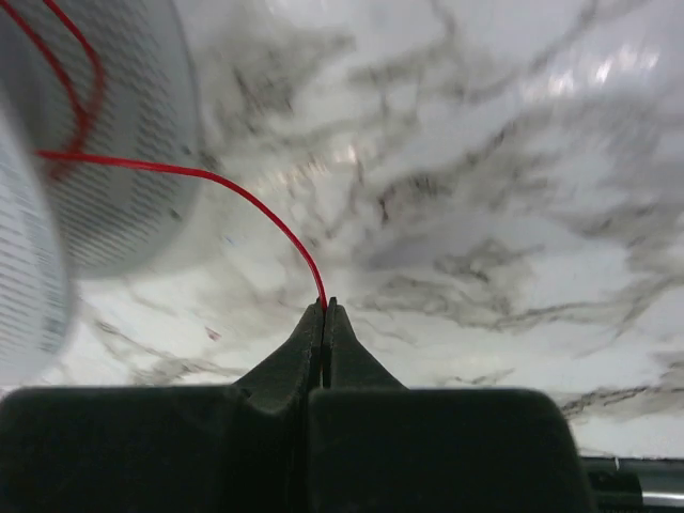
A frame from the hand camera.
**Question:** How much more remote from the camera is pixel (188,133) than pixel (269,44)? Answer in a sentence.
**Answer:** The gap is 24 mm.

**Question:** Nearer to camera: pixel (89,491), or pixel (86,198)? Tell me briefly.
**Answer:** pixel (89,491)

**Question:** Assess if pixel (49,360) is at a larger distance from the camera than pixel (268,285).
**Answer:** no

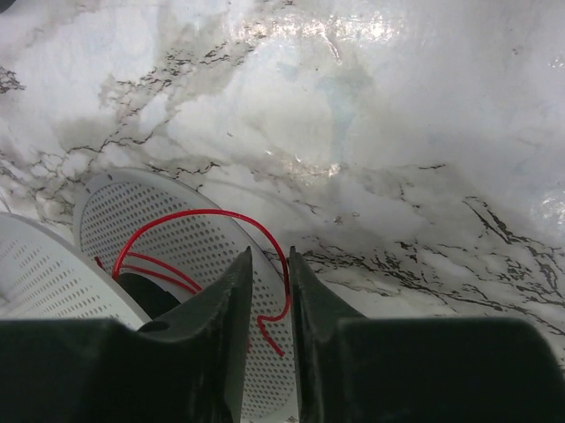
**Question:** How much more remote from the camera is pixel (207,248) than pixel (192,338)? Answer in a sentence.
**Answer:** The gap is 127 mm.

**Question:** Nearer to camera: pixel (64,140), or pixel (226,163)? Tell me briefly.
**Answer:** pixel (226,163)

**Question:** Assess if pixel (33,135) is at a larger distance from the camera than pixel (120,48).
**Answer:** yes

